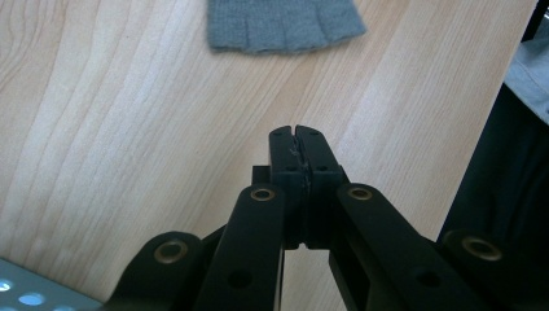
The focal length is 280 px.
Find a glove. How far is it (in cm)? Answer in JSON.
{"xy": [254, 26], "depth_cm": 16.3}
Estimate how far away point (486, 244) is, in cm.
6.0
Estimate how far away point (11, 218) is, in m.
0.147
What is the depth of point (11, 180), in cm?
14.8
